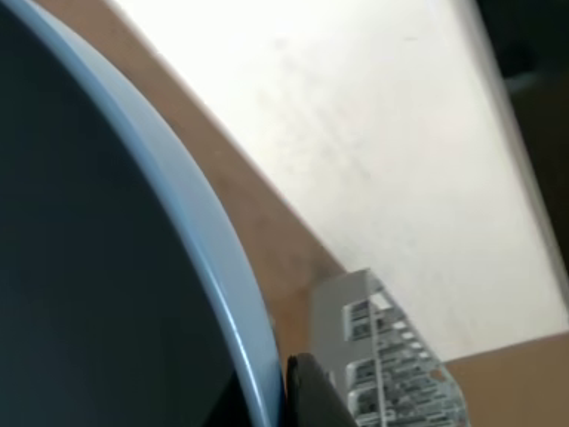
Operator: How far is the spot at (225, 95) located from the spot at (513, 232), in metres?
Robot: approximately 0.579m
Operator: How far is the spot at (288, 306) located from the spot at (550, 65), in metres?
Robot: approximately 0.528m
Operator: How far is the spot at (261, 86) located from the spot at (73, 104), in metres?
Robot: approximately 0.578m
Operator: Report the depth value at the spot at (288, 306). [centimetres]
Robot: approximately 70.3cm
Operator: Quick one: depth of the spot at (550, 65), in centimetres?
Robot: approximately 71.3cm
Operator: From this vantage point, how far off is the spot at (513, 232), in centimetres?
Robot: approximately 88.4cm
